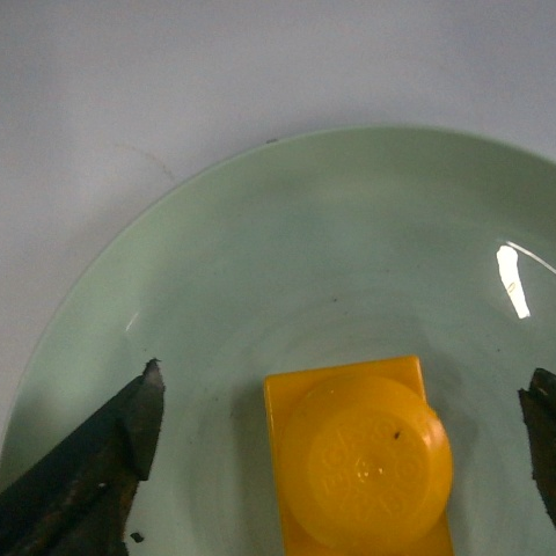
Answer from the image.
Looking at this shot, is the pale green round plate at pixel (x=381, y=256) on the left side of the fingertips?
(a) No
(b) Yes
(a) No
is the pale green round plate at pixel (x=381, y=256) down or up from the orange-yellow plastic studded brick at pixel (x=360, y=462) in the photo? choose one
(a) down
(b) up
(b) up
Does the pale green round plate at pixel (x=381, y=256) lie farther from the camera than the orange-yellow plastic studded brick at pixel (x=360, y=462), or closer to it?
(a) farther
(b) closer
(a) farther
